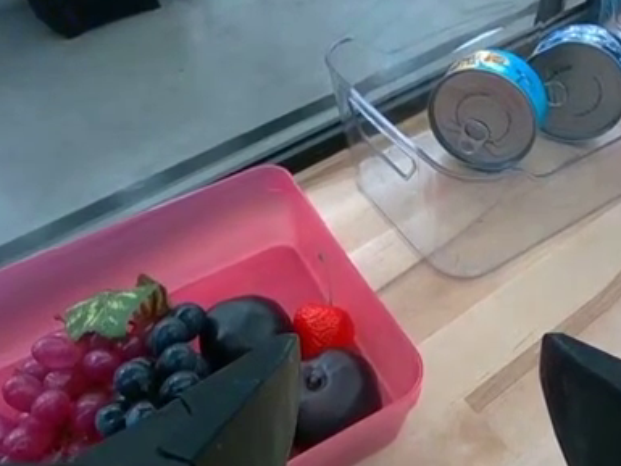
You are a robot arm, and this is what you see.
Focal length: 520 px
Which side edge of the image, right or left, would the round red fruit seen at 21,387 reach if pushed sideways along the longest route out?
right
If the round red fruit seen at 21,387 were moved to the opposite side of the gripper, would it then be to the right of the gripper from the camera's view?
yes
